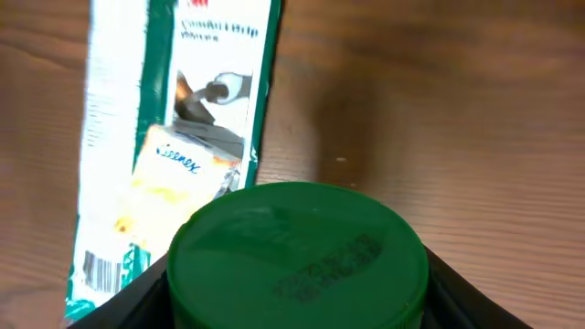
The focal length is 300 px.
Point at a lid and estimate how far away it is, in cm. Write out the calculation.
Location: (295, 256)
Edge pixels: (169, 255), (425, 255)
Apparent span = 425 − 169 = 256 px
Physical span ≈ 6.2 cm
Distance from the camera = focal length × physical span ÷ apparent span = 300 × 6.2 ÷ 256 = 7.3 cm
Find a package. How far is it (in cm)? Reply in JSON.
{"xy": [181, 54], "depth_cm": 19.0}
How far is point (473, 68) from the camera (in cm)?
16.9
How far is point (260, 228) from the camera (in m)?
0.076
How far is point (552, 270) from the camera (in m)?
0.172
